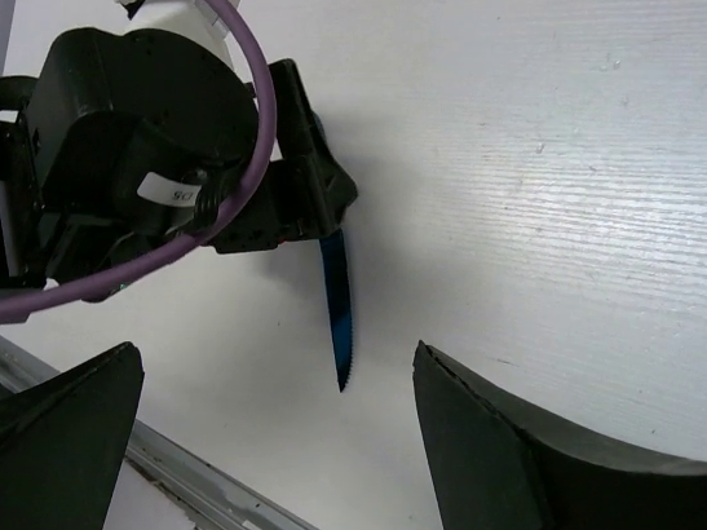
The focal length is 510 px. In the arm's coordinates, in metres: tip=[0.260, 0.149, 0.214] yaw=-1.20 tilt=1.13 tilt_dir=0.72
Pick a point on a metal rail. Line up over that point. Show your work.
Metal rail: at (260, 511)
Spot straight below the gripper: (477, 360)
Error right in the picture ≈ -0.177 m
Error up in the picture ≈ -0.120 m
Picture right, in the arm's axes = (cos(yaw), sin(yaw)) = (cos(-1.20), sin(-1.20)) = (0.362, -0.932)
Picture up, in the arm's axes = (-sin(yaw), cos(yaw)) = (0.932, 0.362)
Move = error right * picture right + error up * picture up = -0.177 * (0.362, -0.932) + (-0.120) * (0.932, 0.362) = (-0.176, 0.122) m
New position = tip + move = (0.260, 0.149) + (-0.176, 0.122) = (0.084, 0.271) m
Length of the move = sqrt((-0.176)^2 + 0.122^2) = 0.214 m
Already lined up (within 0.02 m)? 0.214 >= 0.02, so no
